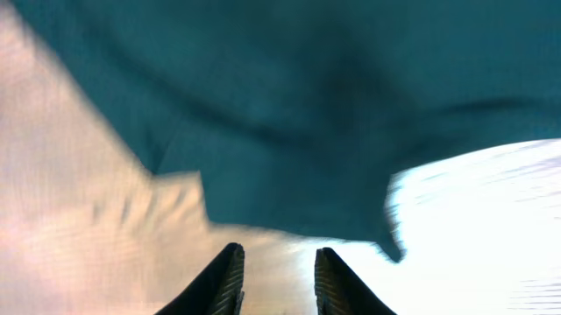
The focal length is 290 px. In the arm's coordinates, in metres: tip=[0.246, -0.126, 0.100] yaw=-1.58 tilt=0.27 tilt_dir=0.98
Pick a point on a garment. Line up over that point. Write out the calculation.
Garment: at (296, 97)
Where the gripper would land: (316, 160)
Gap right in the image: about -0.014 m
Gap up in the image: about 0.042 m
Image right, in the arm's axes = (cos(yaw), sin(yaw)) = (cos(-1.58), sin(-1.58)) = (-0.009, -1.000)
Image up, in the arm's axes = (-sin(yaw), cos(yaw)) = (1.000, -0.009)
Move = gap right * image right + gap up * image up = -0.014 * (-0.009, -1.000) + 0.042 * (1.000, -0.009) = (0.042, 0.014) m
Goal = tip + move = (0.246, -0.126) + (0.042, 0.014) = (0.288, -0.112) m
Length of the move = sqrt(0.042^2 + 0.014^2) = 0.044 m
Lined up before the move (within 0.02 m)? 0.044 >= 0.02, so no
